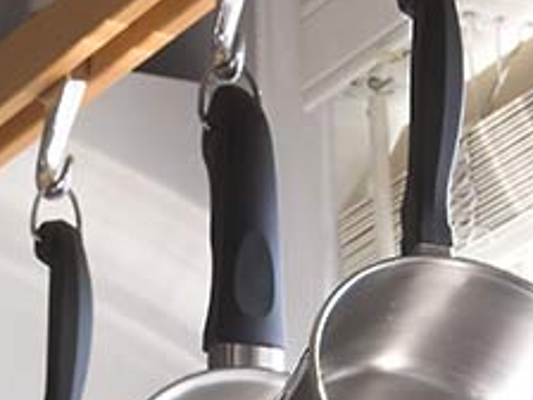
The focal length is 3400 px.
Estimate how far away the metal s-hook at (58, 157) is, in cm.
182.1
